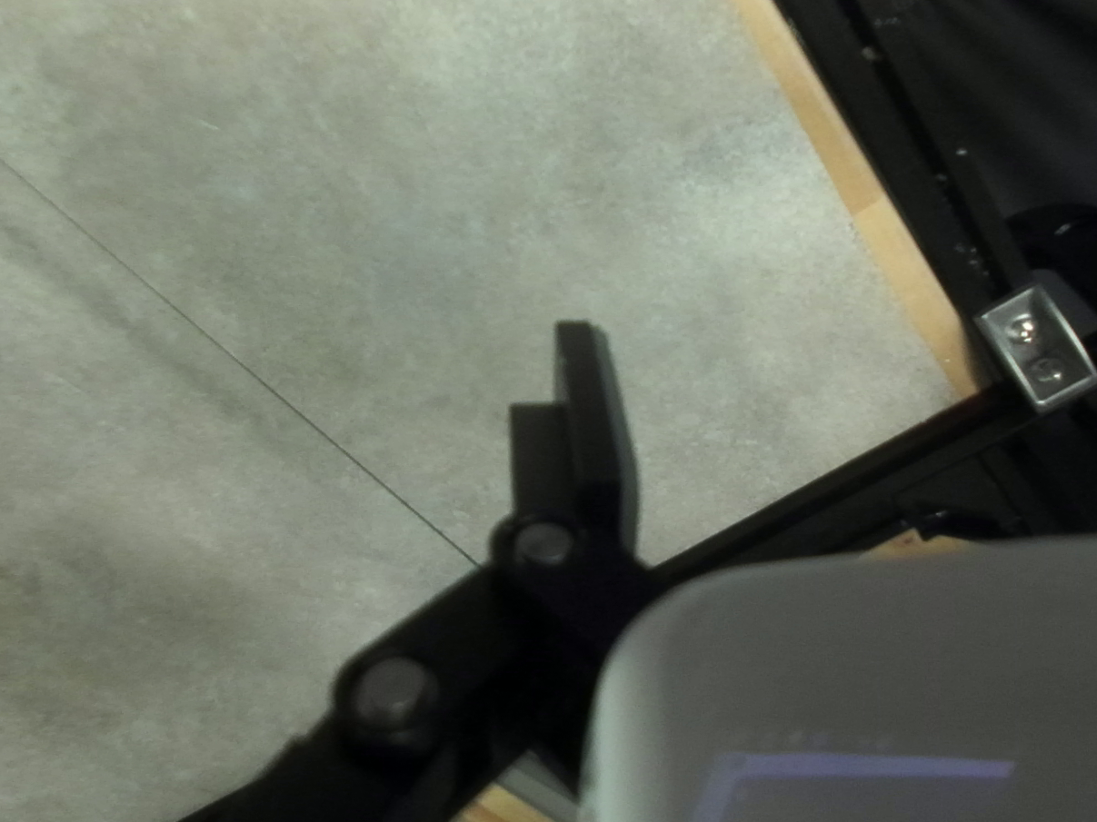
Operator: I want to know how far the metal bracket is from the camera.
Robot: About 0.282 metres.
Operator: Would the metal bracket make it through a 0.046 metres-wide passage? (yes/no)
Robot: Yes.
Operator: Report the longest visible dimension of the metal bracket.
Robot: About 0.034 metres.
